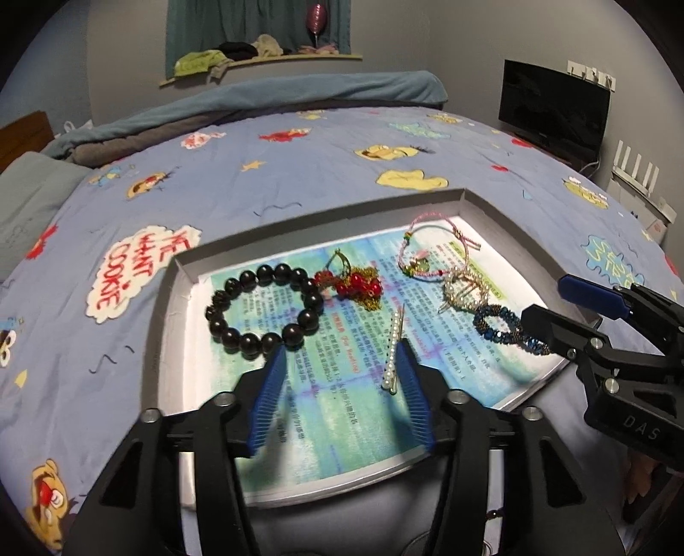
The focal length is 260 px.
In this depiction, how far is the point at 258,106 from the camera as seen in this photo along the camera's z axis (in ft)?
2.592

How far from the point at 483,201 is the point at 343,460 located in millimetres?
249

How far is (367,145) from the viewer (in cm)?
47.1

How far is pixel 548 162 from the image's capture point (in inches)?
19.49

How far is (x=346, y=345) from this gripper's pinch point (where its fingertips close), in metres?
0.036

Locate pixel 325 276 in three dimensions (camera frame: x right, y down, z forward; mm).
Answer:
(-12, -5, 198)

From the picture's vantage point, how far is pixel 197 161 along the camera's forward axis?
46.8cm

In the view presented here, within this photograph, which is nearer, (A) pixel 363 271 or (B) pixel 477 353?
(B) pixel 477 353

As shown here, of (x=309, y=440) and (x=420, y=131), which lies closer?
(x=309, y=440)

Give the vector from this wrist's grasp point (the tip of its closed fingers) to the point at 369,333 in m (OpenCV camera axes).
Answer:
(0.018, -0.001, 0.042)

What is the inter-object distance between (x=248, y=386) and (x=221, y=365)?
3.43 inches

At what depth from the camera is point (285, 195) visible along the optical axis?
31.5 centimetres

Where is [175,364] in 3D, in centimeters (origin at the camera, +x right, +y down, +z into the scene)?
(-11.5, 5.6, 14.8)

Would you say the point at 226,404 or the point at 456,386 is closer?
the point at 226,404

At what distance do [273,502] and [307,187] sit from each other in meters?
0.334

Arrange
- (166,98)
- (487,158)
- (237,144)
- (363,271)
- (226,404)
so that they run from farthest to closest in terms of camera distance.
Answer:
(166,98), (237,144), (487,158), (363,271), (226,404)

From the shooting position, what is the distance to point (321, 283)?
19.4cm

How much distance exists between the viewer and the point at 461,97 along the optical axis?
1.529m

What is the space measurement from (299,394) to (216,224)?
221 mm

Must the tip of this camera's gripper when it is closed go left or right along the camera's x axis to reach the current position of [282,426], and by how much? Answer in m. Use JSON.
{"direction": "left", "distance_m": 0.033}

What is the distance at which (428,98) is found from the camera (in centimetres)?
91.0

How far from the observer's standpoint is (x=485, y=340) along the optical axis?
16.1cm

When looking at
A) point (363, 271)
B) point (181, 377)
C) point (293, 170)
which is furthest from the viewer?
point (293, 170)

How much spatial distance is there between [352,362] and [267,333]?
0.184ft

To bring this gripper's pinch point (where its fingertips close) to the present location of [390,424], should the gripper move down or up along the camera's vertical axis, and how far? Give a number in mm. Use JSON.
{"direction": "down", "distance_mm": 43}

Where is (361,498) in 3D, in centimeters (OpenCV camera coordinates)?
(1.0, 10.7, 9.8)

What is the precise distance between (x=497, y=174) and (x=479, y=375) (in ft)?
1.290
